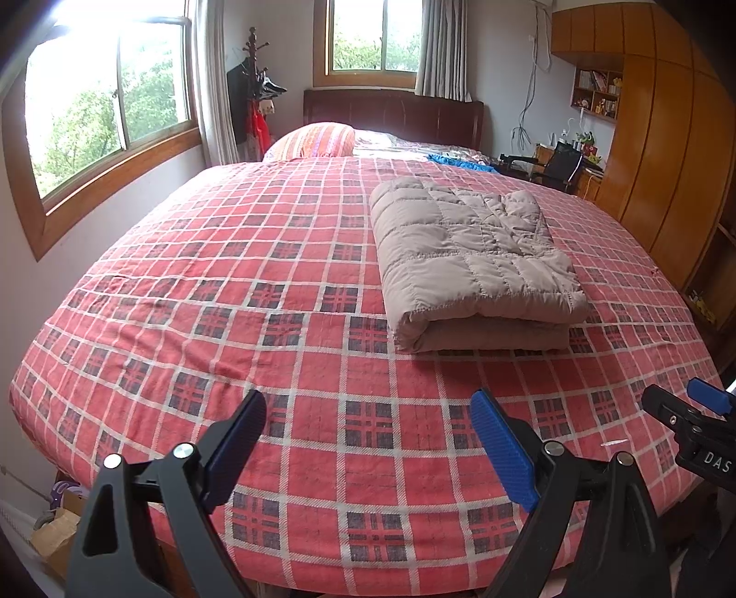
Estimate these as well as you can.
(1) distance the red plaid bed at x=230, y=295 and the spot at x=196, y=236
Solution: about 22.1 centimeters
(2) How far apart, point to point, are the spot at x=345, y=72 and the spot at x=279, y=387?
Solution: about 294.1 centimeters
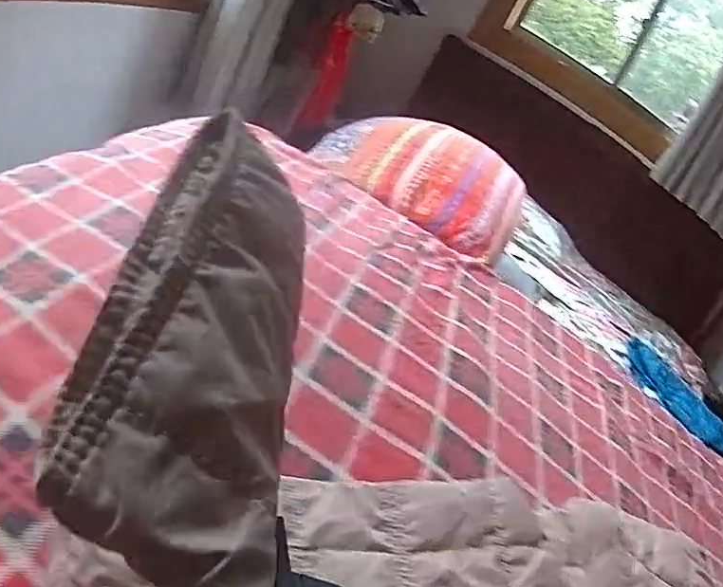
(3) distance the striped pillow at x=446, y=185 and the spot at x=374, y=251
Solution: about 84.9 centimeters
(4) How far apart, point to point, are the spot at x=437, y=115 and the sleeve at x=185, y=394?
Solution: about 262.7 centimeters
